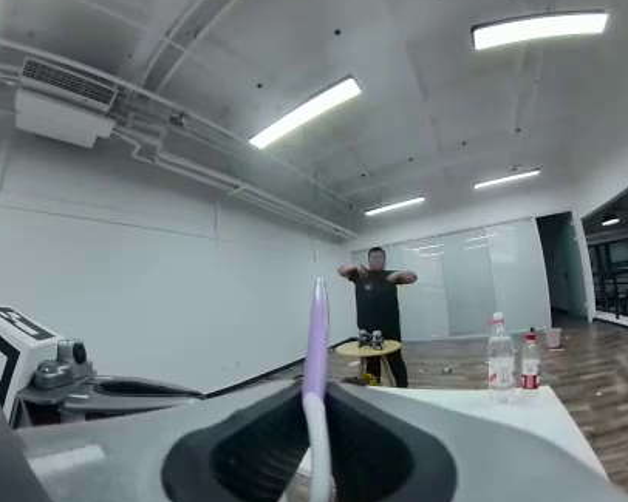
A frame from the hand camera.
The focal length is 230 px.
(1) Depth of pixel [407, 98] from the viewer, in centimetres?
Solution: It's 278.8 cm away.
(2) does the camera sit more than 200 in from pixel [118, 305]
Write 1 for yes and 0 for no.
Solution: 0
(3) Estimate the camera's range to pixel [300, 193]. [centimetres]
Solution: Looks like 455.9 cm.
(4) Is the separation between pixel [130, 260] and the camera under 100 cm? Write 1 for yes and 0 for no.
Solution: 0
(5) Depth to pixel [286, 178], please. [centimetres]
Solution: About 425.4 cm.
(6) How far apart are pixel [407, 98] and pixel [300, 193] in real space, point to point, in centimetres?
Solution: Around 253.3 cm.
